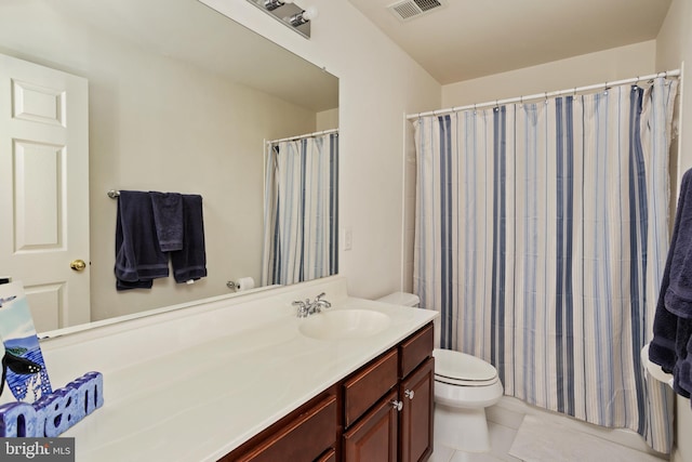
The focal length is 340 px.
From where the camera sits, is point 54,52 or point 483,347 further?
point 483,347

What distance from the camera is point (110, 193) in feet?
3.35

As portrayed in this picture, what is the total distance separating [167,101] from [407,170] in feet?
5.63

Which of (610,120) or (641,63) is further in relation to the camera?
(641,63)

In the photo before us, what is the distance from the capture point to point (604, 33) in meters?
2.17

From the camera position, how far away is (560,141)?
2004 millimetres

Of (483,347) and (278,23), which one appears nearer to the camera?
(278,23)

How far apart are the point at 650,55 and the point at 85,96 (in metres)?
3.15

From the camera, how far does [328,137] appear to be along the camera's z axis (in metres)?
1.81

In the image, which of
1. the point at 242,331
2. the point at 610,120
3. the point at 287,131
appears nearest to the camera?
the point at 242,331

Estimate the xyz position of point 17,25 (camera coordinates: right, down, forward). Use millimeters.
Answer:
(-804, -503, 843)

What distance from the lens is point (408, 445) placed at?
139 cm

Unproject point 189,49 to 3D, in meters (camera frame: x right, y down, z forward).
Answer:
(-0.55, -0.64, 1.21)

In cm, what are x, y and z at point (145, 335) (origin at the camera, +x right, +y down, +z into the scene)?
(-61, 32, 104)

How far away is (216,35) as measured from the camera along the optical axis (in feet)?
4.23

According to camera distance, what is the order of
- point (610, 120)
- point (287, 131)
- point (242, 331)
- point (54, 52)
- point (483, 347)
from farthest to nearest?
point (483, 347) → point (610, 120) → point (287, 131) → point (242, 331) → point (54, 52)

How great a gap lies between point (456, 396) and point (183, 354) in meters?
1.38

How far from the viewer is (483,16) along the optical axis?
6.59 ft

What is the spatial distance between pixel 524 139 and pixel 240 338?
1951mm

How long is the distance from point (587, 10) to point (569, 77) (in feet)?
2.18

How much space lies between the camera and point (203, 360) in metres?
1.04

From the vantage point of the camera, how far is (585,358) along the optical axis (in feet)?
6.44

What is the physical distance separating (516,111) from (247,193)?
67.6 inches
